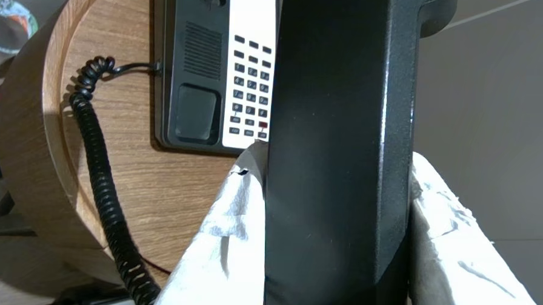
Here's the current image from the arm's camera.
At which pixel can you see the long black phone handset, and how far away, in millimetres?
column 342, row 121, 103 millimeters
